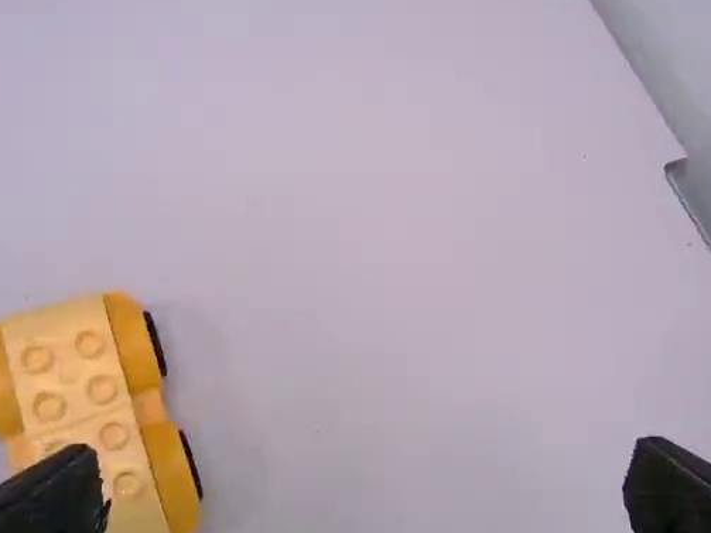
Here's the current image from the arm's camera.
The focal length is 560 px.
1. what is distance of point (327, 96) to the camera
0.302 m
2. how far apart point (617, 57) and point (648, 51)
0.030 m
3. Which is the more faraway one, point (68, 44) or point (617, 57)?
point (617, 57)
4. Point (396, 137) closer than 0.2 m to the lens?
no
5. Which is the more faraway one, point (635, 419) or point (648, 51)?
point (648, 51)
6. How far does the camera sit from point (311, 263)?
0.262 m
